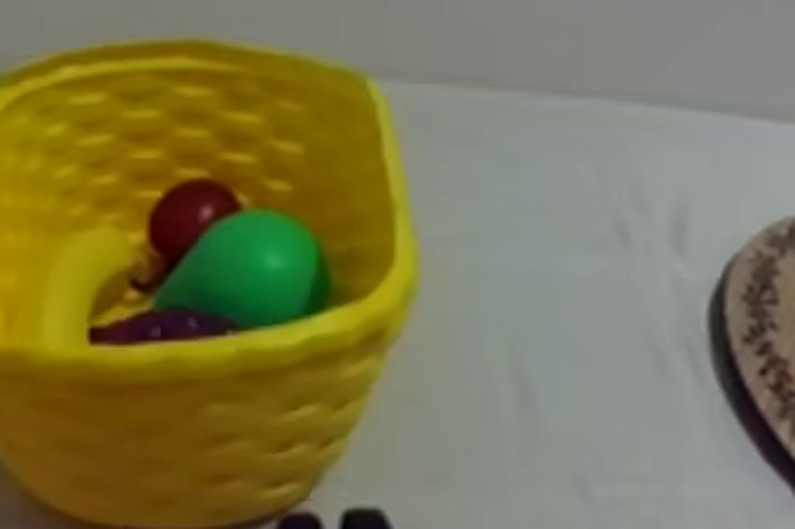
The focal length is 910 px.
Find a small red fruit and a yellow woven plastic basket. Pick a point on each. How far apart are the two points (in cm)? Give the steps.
Small red fruit: pixel (190, 217), depth ≈ 43.1 cm
Yellow woven plastic basket: pixel (159, 406), depth ≈ 28.1 cm
Gap across the image ≈ 7.6 cm
Depth gap = 43.1 − 28.1 = 15.0 cm
Total distance = √(gap across the image² + depth gap²) = √(7.6² + 15.0²) = 16.8 cm
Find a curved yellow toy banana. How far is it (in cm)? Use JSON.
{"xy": [85, 283], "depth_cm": 44.5}
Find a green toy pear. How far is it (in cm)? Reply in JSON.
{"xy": [250, 269], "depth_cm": 37.8}
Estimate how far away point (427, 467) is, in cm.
38.1
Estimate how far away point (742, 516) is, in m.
0.352
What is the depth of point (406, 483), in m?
0.375
